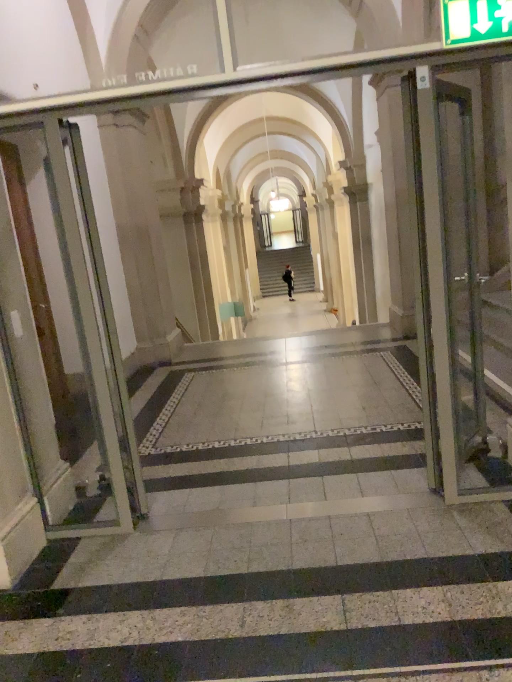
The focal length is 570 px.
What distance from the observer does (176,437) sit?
167 inches

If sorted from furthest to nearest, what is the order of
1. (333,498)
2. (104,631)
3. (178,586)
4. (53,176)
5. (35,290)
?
1. (35,290)
2. (333,498)
3. (53,176)
4. (178,586)
5. (104,631)

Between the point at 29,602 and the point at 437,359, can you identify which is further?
the point at 437,359

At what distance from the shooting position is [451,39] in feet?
7.94

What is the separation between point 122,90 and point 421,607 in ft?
8.29

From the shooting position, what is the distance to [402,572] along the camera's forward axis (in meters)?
2.38

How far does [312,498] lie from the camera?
3.13 meters

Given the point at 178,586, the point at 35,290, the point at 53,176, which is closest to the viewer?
the point at 178,586

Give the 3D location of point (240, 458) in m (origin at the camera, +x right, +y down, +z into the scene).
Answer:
(-0.10, 0.84, 3.79)

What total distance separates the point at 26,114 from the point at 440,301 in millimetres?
2150

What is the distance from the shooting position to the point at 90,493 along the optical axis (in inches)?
136

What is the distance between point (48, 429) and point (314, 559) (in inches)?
66.9

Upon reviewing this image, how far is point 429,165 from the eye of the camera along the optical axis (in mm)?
2592

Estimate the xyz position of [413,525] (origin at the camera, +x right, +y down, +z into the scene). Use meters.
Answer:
(0.77, 0.93, 2.74)

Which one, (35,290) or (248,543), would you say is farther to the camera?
(35,290)

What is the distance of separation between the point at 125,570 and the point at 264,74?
235 cm

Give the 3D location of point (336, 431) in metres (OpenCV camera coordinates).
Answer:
(0.58, 0.70, 4.02)

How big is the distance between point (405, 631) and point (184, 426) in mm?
2658

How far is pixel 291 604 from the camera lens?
228cm

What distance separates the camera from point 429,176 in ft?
8.54

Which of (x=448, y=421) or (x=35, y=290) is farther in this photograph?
(x=35, y=290)

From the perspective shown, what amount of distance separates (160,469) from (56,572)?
107cm

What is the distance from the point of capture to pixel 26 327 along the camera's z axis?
3115 millimetres
